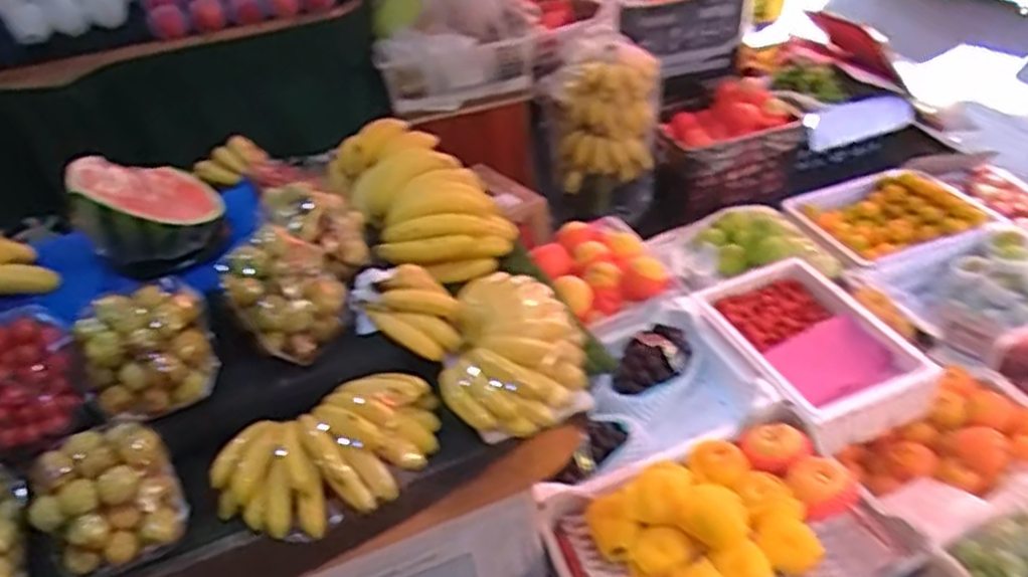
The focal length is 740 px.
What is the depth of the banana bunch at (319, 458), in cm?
83.1
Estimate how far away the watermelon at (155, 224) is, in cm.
96.1
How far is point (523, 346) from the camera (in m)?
0.88
